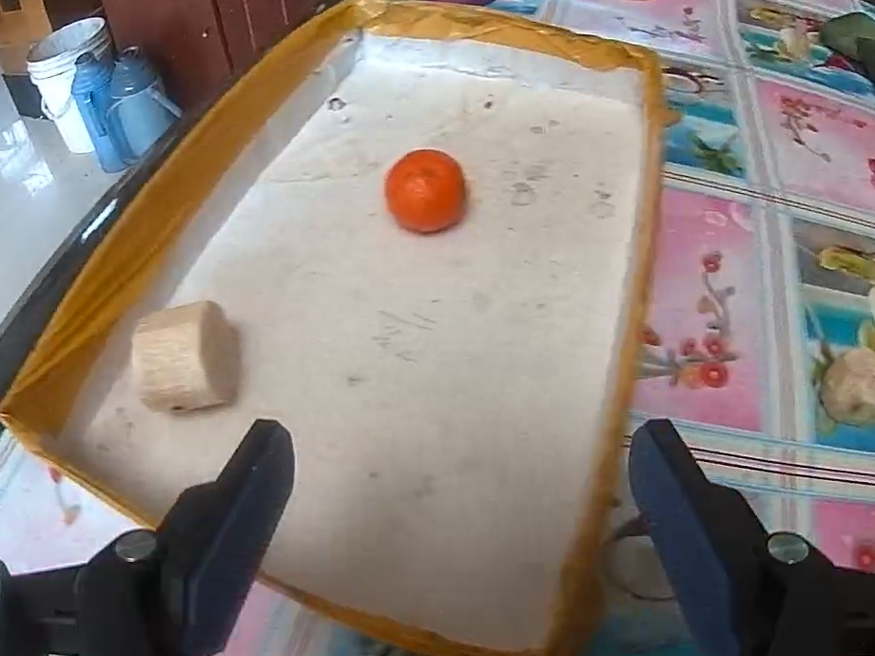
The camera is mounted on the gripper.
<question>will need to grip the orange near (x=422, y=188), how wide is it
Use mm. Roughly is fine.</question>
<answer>34 millimeters.</answer>
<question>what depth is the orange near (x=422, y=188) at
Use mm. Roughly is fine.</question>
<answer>236 millimeters.</answer>
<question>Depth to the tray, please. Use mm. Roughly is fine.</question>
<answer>205 millimeters.</answer>
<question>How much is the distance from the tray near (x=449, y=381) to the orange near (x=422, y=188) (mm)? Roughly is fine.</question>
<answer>80 millimeters.</answer>
